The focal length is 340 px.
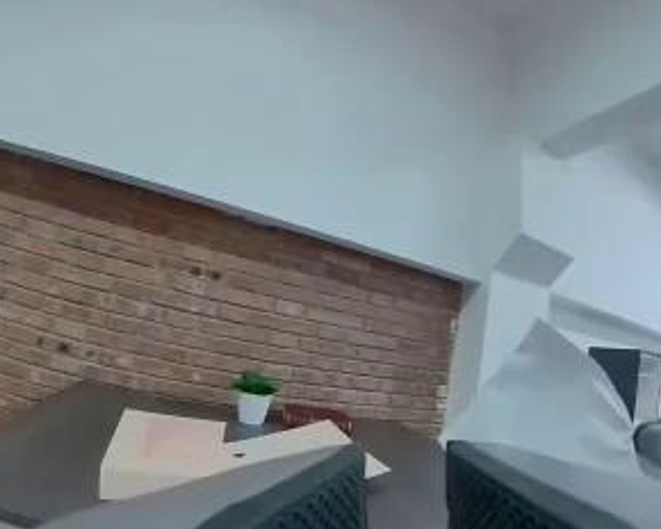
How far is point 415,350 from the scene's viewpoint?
4.798 ft

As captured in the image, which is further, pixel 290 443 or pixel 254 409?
pixel 254 409

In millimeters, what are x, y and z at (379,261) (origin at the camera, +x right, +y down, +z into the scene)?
(208, -16, 1468)

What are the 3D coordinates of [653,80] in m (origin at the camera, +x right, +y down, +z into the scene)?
(1.178, -0.744, 0.866)

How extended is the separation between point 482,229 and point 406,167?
0.46 m

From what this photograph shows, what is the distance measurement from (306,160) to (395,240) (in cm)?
45.8

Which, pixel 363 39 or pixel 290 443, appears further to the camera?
pixel 363 39

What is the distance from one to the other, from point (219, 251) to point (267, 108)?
1.830ft

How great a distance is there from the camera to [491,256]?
1426 millimetres

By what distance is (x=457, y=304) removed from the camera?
5.133 ft

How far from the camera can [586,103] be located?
3.861ft

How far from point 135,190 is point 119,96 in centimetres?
33.1

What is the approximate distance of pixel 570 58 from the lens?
1.29 metres

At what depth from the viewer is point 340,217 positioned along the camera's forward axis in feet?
4.23

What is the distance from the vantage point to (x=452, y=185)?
1.47 metres

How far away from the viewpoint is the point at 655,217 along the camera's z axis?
219.5cm

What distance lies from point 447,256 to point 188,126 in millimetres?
1125

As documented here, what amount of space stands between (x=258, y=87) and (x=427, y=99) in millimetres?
769

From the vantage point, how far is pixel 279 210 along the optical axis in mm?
1225

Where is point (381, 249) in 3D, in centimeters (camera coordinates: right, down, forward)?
(19.6, -5.9, 132.4)

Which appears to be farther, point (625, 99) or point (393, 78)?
point (393, 78)
